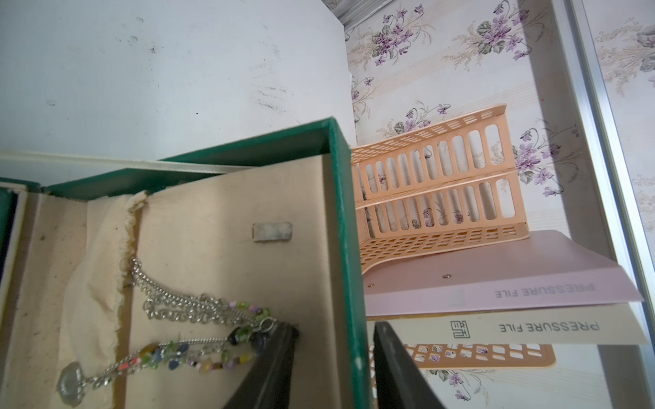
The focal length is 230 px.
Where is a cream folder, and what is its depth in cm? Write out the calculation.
Location: (531, 327)
Endpoints: (517, 311), (517, 343)
Apparent span = 343 - 311 = 32 px
Physical span ≈ 2.3 cm
Distance from the camera = focal length · physical span / apparent span = 230 · 2.3 / 32 = 16.5 cm
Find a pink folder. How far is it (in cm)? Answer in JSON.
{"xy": [496, 283], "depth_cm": 18.3}
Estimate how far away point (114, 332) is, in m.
0.115
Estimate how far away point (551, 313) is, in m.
0.161
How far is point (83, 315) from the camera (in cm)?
11.7
